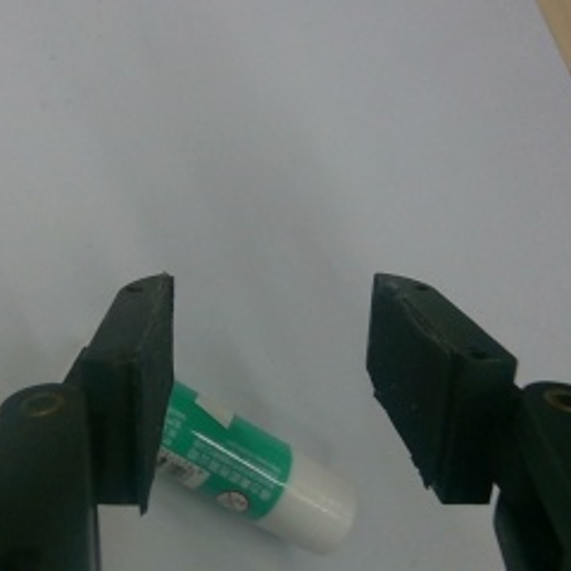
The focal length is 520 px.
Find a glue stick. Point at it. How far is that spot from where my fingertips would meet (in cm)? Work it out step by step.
Where the fingertips would meet: pixel (265, 314), depth: about 11.2 cm
Glue stick: pixel (224, 457), depth: about 14.4 cm
Forward = object depth - fingertip depth = 14.4 - 11.2 = 3.2 cm
Right of the fingertips: about -0.9 cm
Down from the fingertips: about 4.2 cm
Total distance = sqrt(forward^2 + right^2 + down^2) = sqrt(3.2^2 + (-0.9)^2 + 4.2^2) = 5.4 cm
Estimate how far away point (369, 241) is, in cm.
19.9
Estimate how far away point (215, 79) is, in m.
0.188
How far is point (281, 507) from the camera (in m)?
0.149
